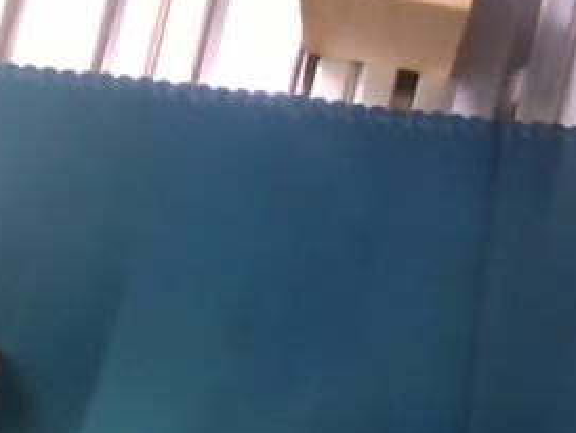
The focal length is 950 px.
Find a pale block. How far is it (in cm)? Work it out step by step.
Pixel: (398, 28)
Edge pixels: (303, 32), (463, 32)
Size in the image = 463 − 303 = 160 px
Actual size ≈ 6.0 cm
Depth = focal length × actual size / size in the image = 950 × 6.0 / 160 = 35.6 cm
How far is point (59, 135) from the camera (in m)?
0.376
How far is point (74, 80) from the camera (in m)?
0.378
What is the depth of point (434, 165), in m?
0.368
